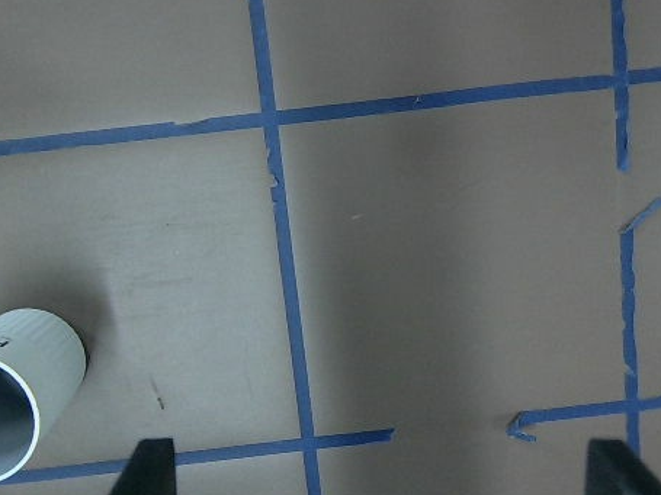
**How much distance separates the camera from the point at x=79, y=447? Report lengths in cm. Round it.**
50 centimetres.

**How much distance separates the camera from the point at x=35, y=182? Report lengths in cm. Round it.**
45 centimetres.

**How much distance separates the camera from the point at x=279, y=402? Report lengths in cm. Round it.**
49 centimetres.

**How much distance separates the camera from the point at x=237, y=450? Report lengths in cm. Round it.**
50 centimetres.

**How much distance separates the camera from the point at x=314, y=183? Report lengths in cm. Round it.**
46 centimetres.

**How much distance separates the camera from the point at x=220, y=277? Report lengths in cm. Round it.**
47 centimetres.

